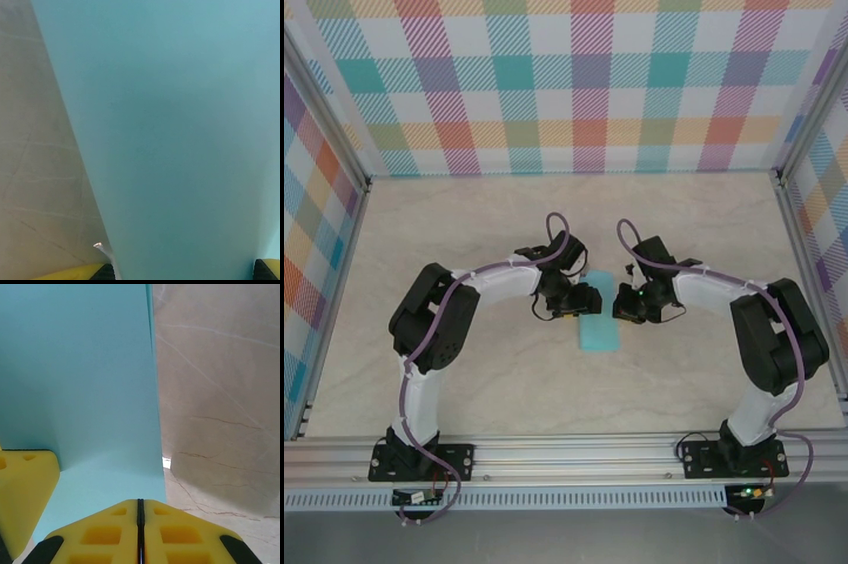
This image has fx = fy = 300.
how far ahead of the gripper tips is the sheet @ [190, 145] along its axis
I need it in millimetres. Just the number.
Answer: 14
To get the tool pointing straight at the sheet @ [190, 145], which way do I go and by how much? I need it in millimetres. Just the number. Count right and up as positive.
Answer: (3, 37)
